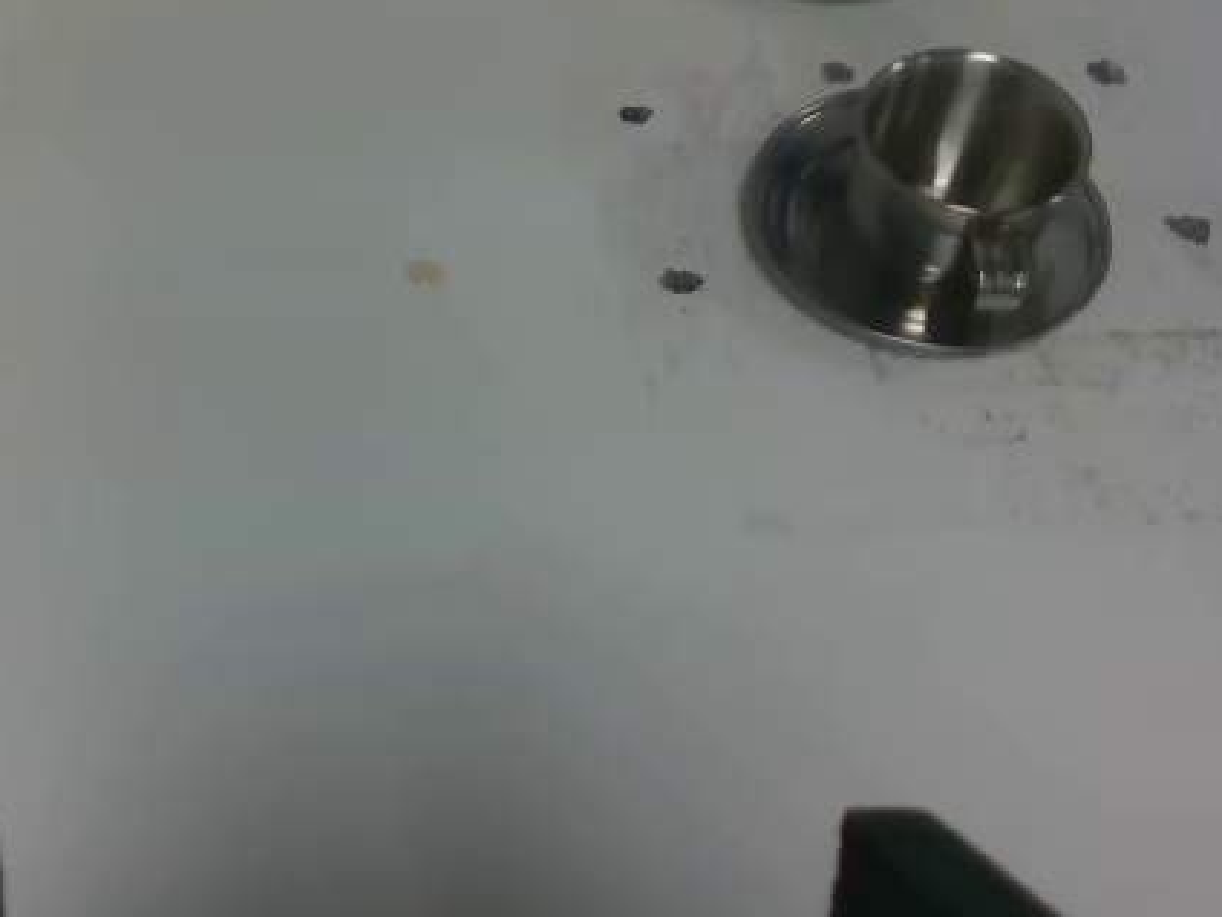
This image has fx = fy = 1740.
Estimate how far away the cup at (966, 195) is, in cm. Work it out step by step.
Physical span ≈ 7.1 cm
Opposite edges: (952, 321), (983, 51)
Span in pixels = sqrt((983 - 952)^2 + (321 - 51)^2) = 272 px
Distance from the camera = focal length * physical span / span in pixels = 1740 * 7.1 / 272 = 45.4 cm
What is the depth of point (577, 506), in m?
0.429
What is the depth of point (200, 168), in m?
0.490
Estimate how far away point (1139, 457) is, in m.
0.437
